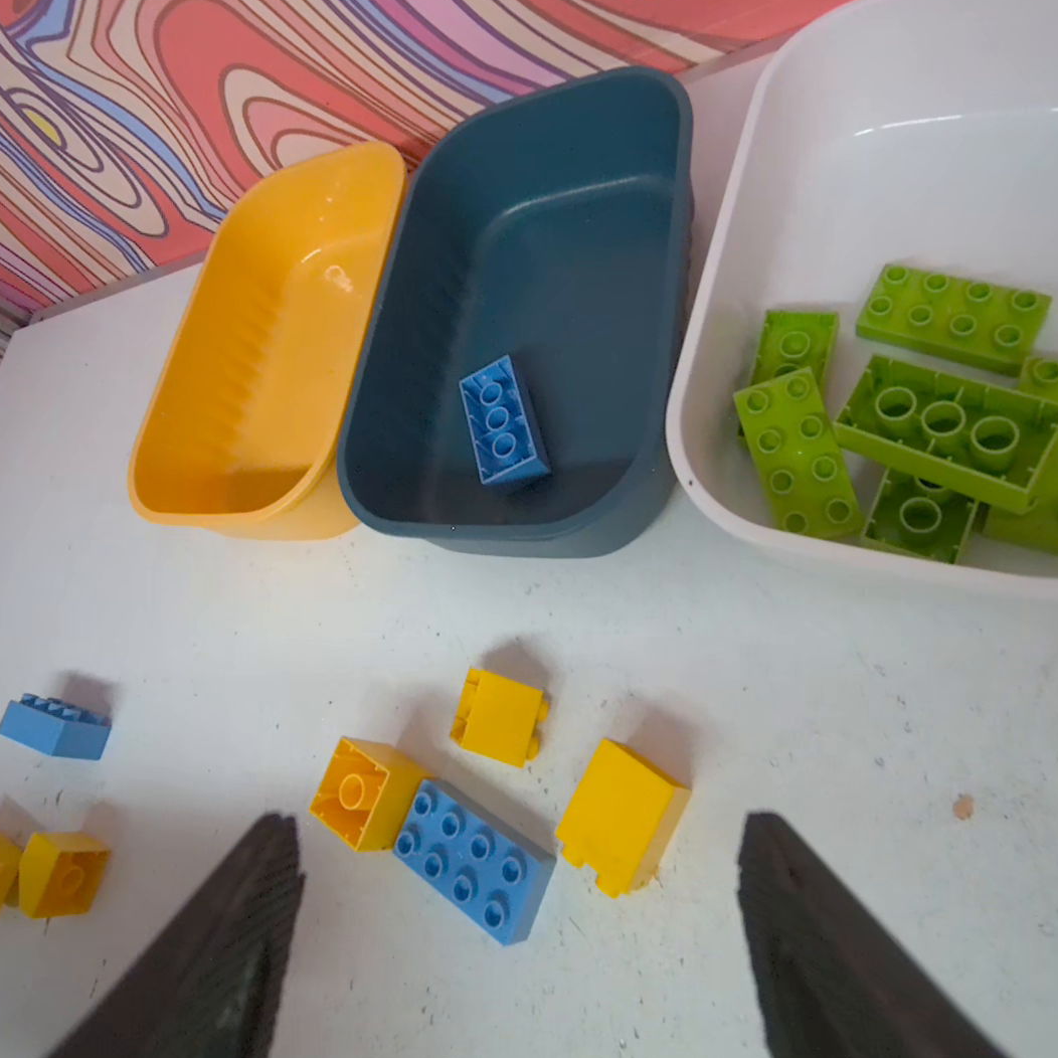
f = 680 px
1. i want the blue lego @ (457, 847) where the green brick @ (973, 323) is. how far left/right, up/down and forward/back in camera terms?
Right: 21.1 cm / up: 20.3 cm / back: 0.7 cm.
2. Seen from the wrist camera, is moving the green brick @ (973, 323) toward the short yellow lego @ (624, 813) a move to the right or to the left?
Left.
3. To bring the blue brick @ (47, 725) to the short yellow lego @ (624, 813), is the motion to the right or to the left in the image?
Right.
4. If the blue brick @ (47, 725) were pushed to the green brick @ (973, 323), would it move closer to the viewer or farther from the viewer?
Closer.
